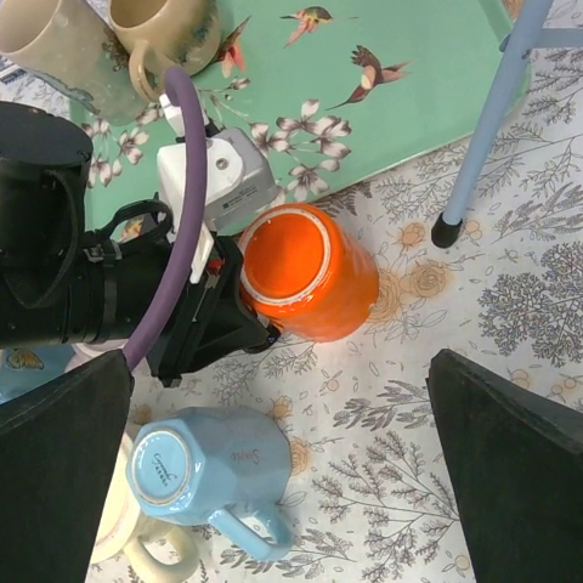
[request] How far across, left or right, is the orange mug at pixel (307, 269) from the jaws? No need to be exact.
[reply] 2 centimetres right
[request] how far from the upturned blue mug at pixel (211, 468) are the gripper tips right now
No need to be exact.
[reply] About 20 centimetres
[request] How much more must the gripper move forward for its fingers to be level with the orange mug at pixel (307, 269)? No need to be exact.
[reply] About 16 centimetres
